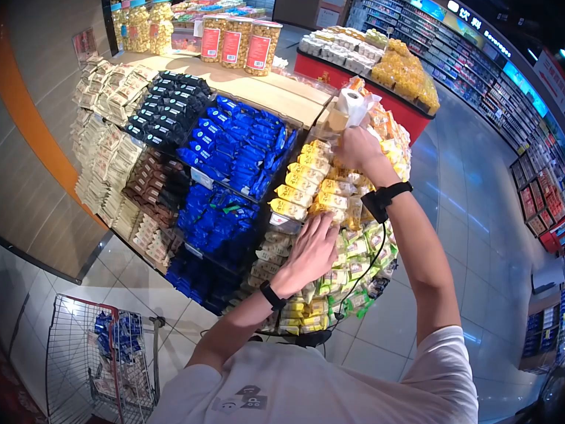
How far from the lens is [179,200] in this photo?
76.1 centimetres

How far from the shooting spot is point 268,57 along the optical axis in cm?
63.8

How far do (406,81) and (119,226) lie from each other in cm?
259.3

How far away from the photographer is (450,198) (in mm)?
2141

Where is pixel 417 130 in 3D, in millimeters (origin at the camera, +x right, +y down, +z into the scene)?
(1493, -895, 2062)

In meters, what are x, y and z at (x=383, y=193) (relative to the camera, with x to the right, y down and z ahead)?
(0.186, -0.034, 0.387)

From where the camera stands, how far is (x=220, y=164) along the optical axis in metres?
0.604

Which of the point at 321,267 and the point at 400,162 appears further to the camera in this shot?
the point at 400,162

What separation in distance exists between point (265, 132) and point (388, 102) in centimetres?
228.2

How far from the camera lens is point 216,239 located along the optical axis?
0.744 m

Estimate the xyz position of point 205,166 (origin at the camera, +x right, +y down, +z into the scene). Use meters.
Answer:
(-0.214, -0.127, 0.597)

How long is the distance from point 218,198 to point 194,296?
0.425 m

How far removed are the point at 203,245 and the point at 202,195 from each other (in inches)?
6.85

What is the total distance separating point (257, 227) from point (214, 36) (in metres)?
0.717

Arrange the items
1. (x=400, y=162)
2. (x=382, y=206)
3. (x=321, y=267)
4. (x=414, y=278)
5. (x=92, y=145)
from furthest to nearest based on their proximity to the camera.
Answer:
(x=92, y=145)
(x=400, y=162)
(x=321, y=267)
(x=382, y=206)
(x=414, y=278)

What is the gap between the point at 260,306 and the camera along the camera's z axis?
1.382 ft

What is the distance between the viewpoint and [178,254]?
0.870 m

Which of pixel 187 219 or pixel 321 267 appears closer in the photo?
pixel 321 267

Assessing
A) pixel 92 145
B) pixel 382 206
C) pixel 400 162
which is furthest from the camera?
pixel 92 145

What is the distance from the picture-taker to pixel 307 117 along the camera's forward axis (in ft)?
2.037

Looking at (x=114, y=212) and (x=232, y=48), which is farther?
(x=114, y=212)

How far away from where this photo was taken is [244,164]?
0.591 meters

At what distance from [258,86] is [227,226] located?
474mm
